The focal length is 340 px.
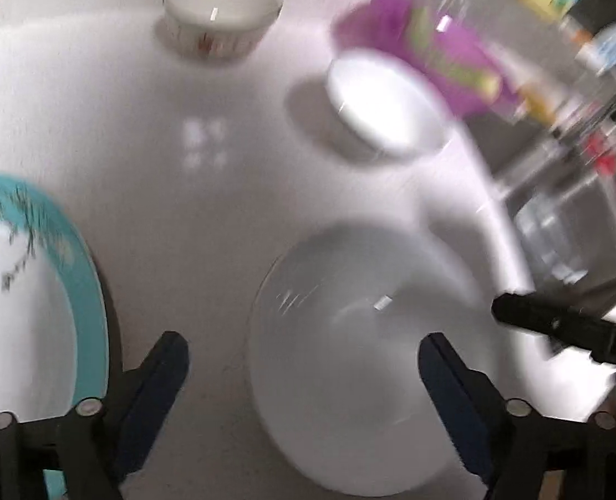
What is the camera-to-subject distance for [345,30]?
1.229 ft

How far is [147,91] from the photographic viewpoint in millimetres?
247

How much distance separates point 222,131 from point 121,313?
159 mm

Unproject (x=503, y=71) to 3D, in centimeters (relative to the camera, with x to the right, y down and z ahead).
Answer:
(27.7, -25.2, 37.7)

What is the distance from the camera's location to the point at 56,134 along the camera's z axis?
0.665 ft

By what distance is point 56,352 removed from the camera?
15.4 cm

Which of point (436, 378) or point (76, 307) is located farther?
point (76, 307)

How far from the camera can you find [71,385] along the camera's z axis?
151 mm

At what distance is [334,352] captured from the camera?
0.711 ft

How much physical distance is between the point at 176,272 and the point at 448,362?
0.549 ft

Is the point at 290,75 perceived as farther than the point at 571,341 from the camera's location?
Yes

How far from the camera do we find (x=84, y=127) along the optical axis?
8.42 inches

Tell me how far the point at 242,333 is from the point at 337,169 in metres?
0.157

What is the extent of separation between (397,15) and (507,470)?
0.455 m

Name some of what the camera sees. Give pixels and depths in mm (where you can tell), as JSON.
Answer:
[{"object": "counter", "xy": [202, 201], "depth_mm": 226}, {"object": "white plate", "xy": [357, 367], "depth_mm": 218}, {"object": "patterned bowl", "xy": [222, 24]}]

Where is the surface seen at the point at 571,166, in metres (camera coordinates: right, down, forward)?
(0.737, -0.233, 0.722)

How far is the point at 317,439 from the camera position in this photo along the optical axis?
0.612ft

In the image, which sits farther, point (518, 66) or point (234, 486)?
point (518, 66)
